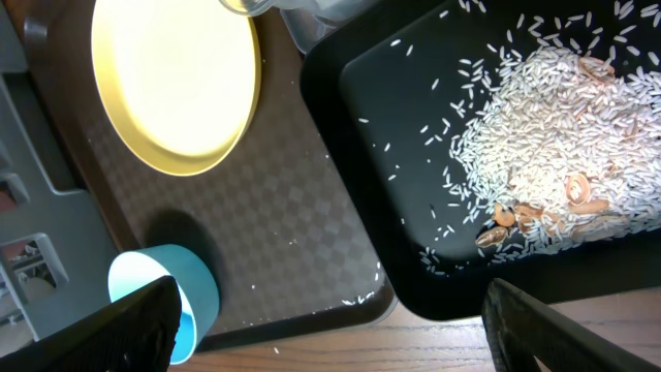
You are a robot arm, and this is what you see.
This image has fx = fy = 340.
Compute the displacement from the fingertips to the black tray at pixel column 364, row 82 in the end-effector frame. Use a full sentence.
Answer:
For the tool tip to get to the black tray at pixel column 364, row 82, move it 1.0 inches to the right, 1.6 inches up and 6.6 inches forward.
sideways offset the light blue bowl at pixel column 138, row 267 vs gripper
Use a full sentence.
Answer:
To line the gripper up with the light blue bowl, it needs to move 7.2 inches to the left.
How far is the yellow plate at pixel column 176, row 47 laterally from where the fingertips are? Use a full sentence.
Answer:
Lining my fingers up with the yellow plate takes a sideways move of 5.3 inches to the left.
